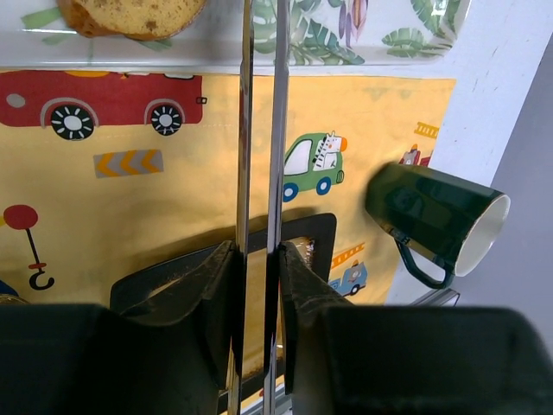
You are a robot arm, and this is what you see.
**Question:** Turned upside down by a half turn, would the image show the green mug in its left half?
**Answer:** yes

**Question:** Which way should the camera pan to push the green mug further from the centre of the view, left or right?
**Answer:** left

